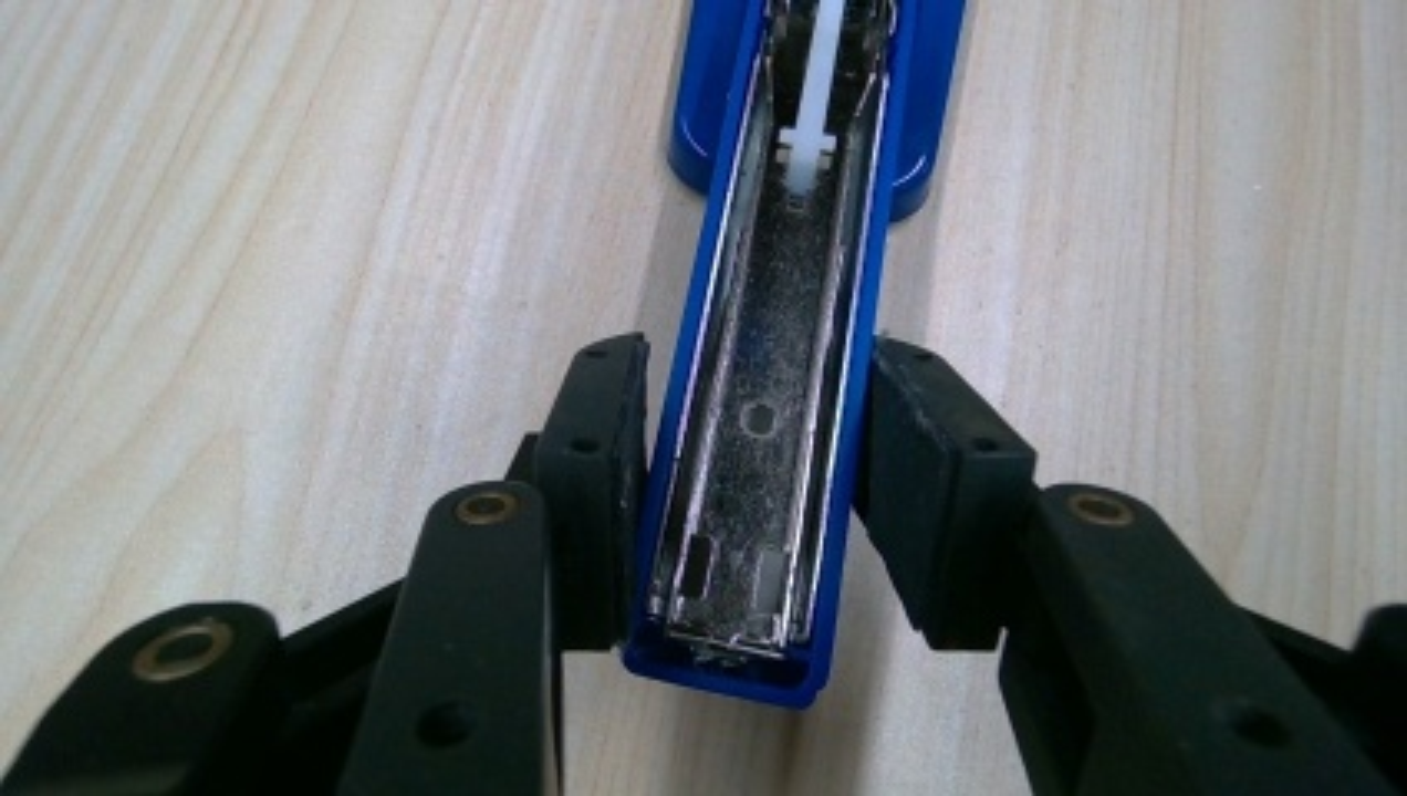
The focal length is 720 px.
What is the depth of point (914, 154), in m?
0.12
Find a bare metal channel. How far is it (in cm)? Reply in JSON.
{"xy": [741, 552], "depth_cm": 8.0}
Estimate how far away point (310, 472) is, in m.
0.12
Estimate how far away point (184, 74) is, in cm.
14.6
